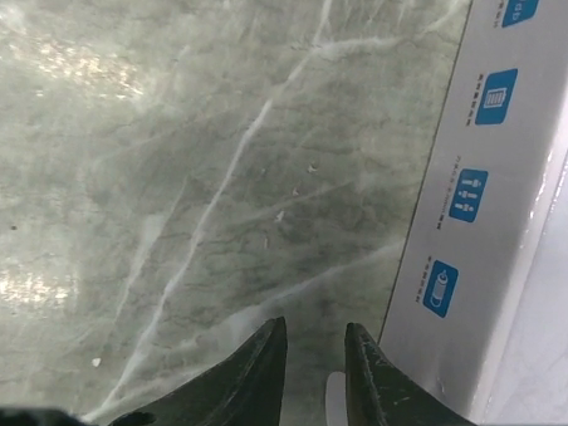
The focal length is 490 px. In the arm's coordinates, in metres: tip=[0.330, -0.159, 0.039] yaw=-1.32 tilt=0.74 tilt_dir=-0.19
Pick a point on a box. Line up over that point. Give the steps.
Box: at (567, 293)
Spot straight below the gripper: (290, 308)
Error right in the picture ≈ 0.061 m
Error up in the picture ≈ 0.016 m
Picture right, in the arm's axes = (cos(yaw), sin(yaw)) = (cos(-1.32), sin(-1.32)) = (0.248, -0.969)
Picture up, in the arm's axes = (-sin(yaw), cos(yaw)) = (0.969, 0.248)
Move = error right × picture right + error up × picture up = 0.061 × (0.248, -0.969) + 0.016 × (0.969, 0.248) = (0.031, -0.055) m
Goal = tip + move = (0.330, -0.159) + (0.031, -0.055) = (0.361, -0.214) m
Length of the move = √(0.031² + (-0.055)²) = 0.063 m
Lined up already (within 0.02 m)? 0.063 ≥ 0.02, so no
